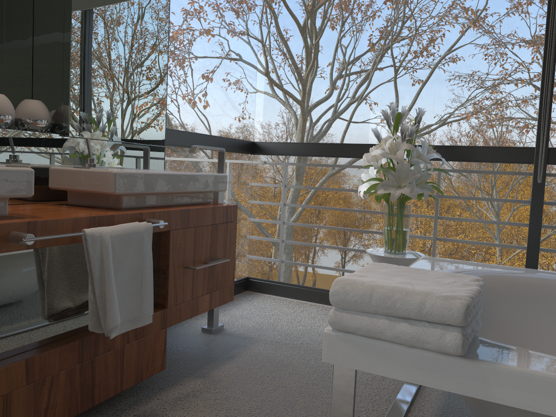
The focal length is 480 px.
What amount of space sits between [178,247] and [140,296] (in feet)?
1.15

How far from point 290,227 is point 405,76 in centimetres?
1227

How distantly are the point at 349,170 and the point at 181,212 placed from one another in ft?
11.3

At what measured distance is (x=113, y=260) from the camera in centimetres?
154

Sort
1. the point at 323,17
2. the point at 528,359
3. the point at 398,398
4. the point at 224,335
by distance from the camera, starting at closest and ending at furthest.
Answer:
the point at 528,359
the point at 398,398
the point at 224,335
the point at 323,17

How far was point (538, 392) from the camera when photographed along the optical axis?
973mm

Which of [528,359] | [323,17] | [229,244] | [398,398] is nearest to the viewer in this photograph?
[528,359]

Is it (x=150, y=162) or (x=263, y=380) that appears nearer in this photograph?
(x=263, y=380)

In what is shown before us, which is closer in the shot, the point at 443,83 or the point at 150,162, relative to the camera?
the point at 150,162

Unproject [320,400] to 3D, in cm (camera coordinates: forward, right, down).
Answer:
(188, 16, 77)

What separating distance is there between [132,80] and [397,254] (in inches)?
62.2

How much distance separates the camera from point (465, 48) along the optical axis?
4729 millimetres

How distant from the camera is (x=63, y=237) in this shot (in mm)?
1472

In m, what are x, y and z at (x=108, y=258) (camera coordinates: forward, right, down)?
(1.51, -0.53, 0.17)

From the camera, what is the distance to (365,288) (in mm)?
1115

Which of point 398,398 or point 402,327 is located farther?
point 398,398

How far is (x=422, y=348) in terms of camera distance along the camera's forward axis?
1.06m

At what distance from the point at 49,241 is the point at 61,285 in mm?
183

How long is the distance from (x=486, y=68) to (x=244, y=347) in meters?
3.59

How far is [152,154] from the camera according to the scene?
8.12 feet

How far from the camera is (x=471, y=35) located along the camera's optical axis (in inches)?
181

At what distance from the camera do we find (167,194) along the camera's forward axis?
2.06 m

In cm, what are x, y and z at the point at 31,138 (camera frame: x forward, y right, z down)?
(186, -95, -25)
